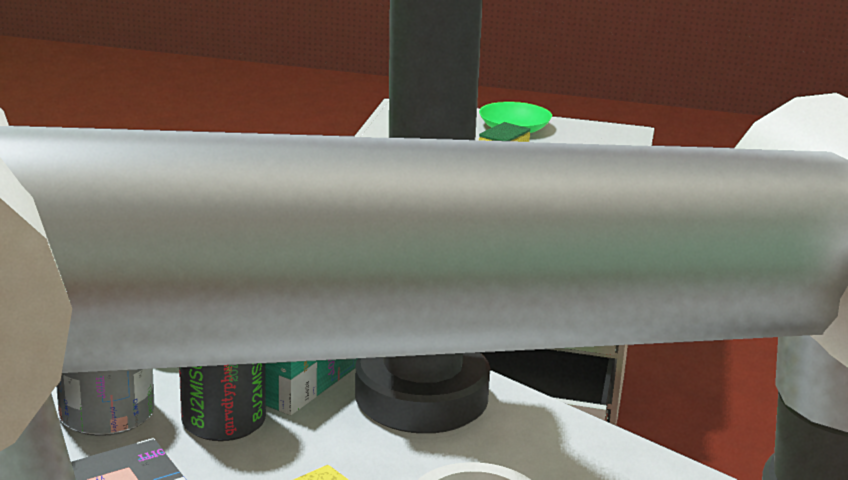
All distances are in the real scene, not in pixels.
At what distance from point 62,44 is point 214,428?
12.896 ft

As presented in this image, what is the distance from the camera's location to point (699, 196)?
458 millimetres

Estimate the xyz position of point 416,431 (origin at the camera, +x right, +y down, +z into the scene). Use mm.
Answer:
(-6, 150, 1017)

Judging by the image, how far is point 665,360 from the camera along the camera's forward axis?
8.977ft

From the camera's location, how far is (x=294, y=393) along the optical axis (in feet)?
3.390

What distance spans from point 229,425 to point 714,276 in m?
0.603

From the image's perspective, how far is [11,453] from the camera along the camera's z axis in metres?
0.379

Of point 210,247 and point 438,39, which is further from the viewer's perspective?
point 438,39

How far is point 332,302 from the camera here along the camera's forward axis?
1.301 ft

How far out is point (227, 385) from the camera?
976 millimetres

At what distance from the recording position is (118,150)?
0.379 m

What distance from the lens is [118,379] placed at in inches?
38.60

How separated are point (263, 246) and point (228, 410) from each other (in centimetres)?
62.4

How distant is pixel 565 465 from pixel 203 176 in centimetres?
66.0

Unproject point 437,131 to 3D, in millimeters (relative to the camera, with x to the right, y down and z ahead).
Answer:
(10, -77, 923)

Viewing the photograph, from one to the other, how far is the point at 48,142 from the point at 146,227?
0.038 meters

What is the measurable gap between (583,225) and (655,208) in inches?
1.23

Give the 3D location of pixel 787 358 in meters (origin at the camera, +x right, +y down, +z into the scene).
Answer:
(0.154, 0.050, 0.552)

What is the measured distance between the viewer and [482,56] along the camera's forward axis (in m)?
4.375

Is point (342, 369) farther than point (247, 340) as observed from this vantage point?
Yes

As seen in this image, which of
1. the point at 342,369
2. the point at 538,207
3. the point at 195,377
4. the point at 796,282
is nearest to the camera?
the point at 538,207

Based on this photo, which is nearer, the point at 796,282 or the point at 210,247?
the point at 210,247

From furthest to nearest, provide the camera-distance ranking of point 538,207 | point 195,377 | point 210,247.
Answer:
point 195,377 → point 538,207 → point 210,247
